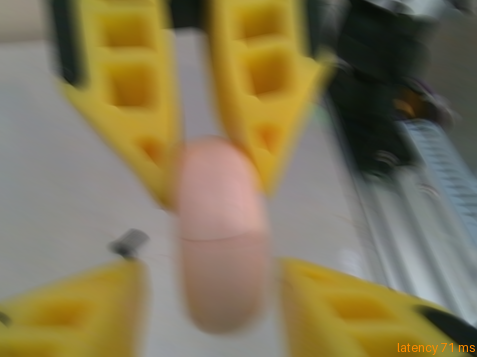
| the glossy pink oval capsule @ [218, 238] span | 4.3 cm |
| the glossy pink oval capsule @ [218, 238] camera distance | 6.6 cm |
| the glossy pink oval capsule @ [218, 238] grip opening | 1.9 cm |
